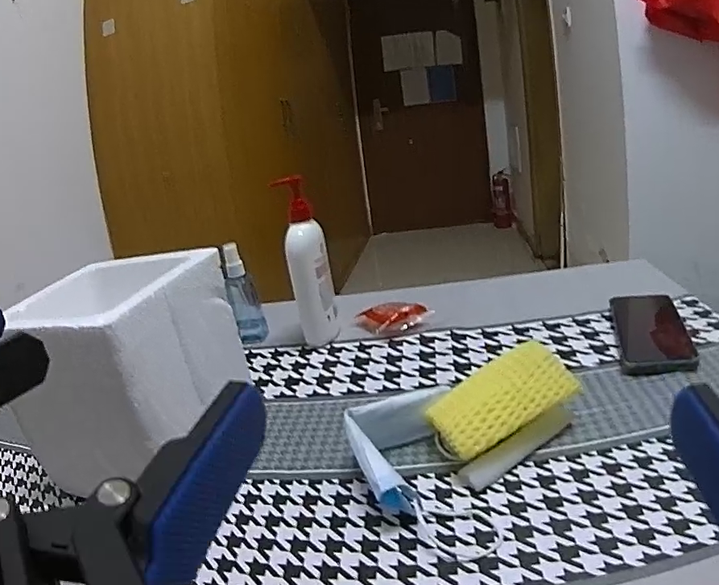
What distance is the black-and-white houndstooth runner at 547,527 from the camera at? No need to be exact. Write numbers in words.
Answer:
Twenty-seven centimetres.
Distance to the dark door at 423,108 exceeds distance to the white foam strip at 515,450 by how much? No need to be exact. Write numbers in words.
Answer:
Three hundred forty-four centimetres.
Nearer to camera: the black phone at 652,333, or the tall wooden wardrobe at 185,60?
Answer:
The black phone.
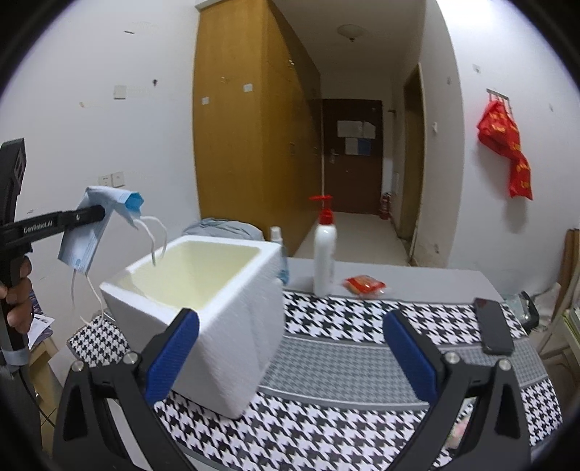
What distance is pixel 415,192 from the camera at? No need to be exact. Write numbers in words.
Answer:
Two hundred thirty-six centimetres.
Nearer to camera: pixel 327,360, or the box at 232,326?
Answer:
The box at 232,326.
